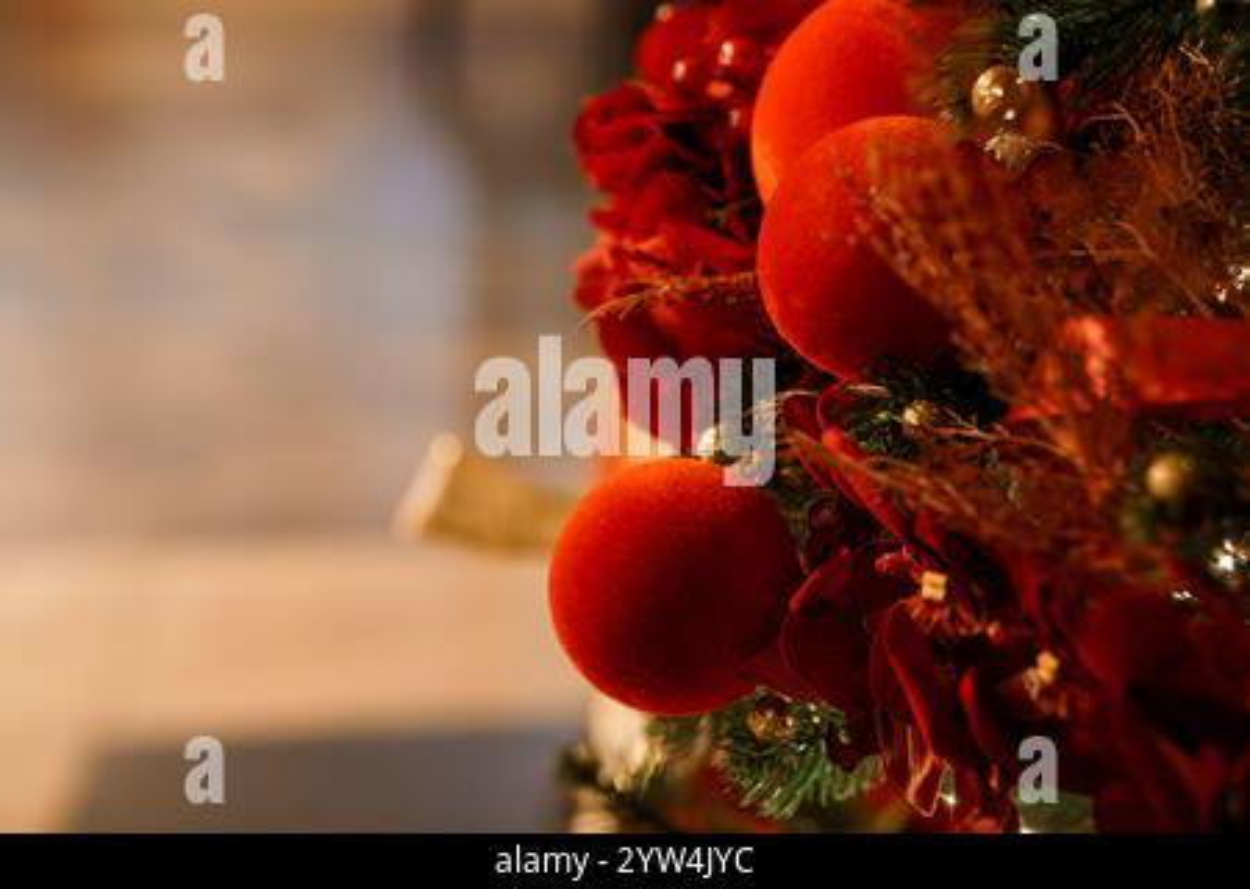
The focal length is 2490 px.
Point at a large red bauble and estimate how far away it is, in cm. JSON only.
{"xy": [840, 259], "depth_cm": 79.1}
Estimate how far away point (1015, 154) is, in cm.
82.5
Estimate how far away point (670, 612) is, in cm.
84.1
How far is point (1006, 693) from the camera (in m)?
0.773
